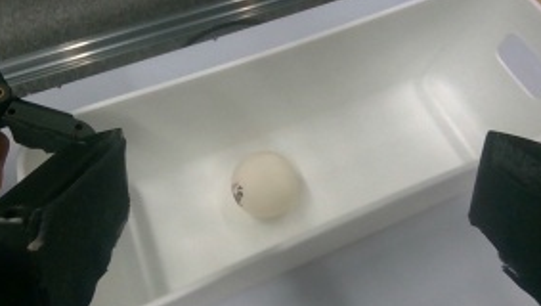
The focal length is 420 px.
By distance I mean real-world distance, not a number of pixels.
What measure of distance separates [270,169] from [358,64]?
0.088 meters

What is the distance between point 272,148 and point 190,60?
0.327 feet

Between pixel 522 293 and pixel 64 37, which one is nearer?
pixel 522 293

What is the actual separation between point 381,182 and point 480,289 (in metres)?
0.085

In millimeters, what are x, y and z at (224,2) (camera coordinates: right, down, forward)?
(-132, -433, 1171)

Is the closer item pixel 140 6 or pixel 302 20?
pixel 302 20

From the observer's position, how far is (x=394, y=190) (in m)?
0.280

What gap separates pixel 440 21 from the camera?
25.4cm

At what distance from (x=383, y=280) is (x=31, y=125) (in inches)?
8.18

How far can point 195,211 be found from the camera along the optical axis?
0.889ft

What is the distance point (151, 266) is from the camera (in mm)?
254

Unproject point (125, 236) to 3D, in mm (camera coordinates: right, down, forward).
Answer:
(-89, 50, 253)

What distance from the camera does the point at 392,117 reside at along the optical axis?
0.996ft

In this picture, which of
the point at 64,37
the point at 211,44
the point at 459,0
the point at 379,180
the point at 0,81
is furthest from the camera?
the point at 64,37

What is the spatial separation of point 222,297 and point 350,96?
0.157m

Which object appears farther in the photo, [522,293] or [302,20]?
[302,20]

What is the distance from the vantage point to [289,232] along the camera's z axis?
0.266 meters

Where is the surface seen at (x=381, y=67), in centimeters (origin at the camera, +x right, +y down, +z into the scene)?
(7.3, -5.7, 27.4)

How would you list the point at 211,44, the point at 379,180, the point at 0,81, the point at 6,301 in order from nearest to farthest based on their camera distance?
the point at 6,301, the point at 0,81, the point at 379,180, the point at 211,44

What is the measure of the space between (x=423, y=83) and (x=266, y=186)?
0.473 ft

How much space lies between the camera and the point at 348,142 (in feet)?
0.966

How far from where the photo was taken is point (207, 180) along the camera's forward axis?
280 mm

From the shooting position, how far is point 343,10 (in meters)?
0.349
